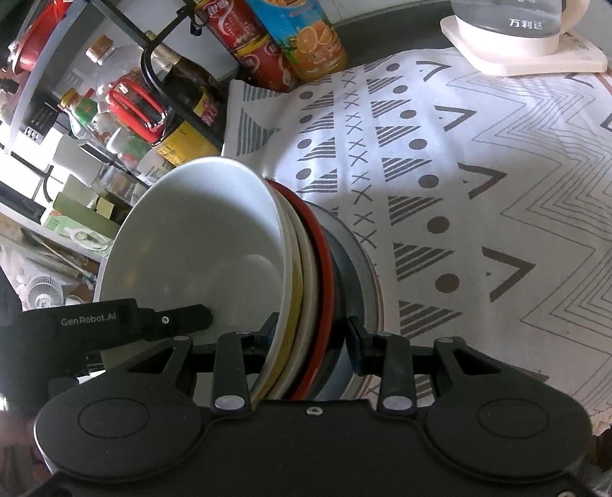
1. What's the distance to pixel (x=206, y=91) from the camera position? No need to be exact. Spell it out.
Thirteen inches
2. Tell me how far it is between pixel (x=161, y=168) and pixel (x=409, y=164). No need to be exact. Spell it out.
Fourteen inches
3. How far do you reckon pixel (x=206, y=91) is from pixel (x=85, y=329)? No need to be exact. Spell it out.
Thirteen inches
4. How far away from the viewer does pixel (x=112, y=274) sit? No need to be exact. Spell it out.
Six inches
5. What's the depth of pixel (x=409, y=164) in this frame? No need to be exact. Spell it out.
Ten inches
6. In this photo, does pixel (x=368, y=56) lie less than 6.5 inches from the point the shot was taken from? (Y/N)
N
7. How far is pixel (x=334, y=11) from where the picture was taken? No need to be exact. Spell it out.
Thirteen inches
